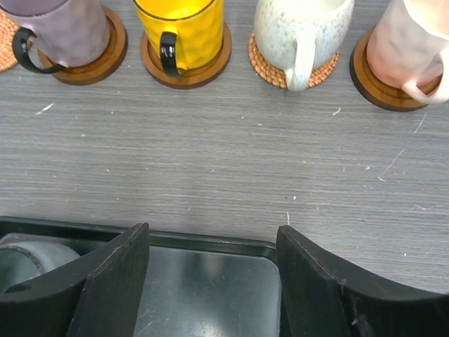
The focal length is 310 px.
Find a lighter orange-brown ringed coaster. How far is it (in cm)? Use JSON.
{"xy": [274, 75], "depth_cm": 35.8}
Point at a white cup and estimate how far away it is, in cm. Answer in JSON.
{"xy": [298, 35], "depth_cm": 28.2}
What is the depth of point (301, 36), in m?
0.28
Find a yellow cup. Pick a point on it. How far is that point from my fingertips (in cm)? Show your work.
Where the fingertips would meet: pixel (211, 231), depth ≈ 14.9 cm
Yellow cup: pixel (184, 29), depth ≈ 28.9 cm
Forward = object depth − fingertip depth = 28.9 − 14.9 = 14.0 cm
Right of the fingertips ≈ -2.8 cm
Down from the fingertips ≈ -17.1 cm
Straight-line distance = √(forward² + right² + down²) = √(14.0² + (-2.8)² + (-17.1)²) = 22.3 cm
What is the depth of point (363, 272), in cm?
8.9
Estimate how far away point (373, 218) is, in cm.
32.4
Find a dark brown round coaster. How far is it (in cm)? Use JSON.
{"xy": [390, 98], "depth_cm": 33.8}
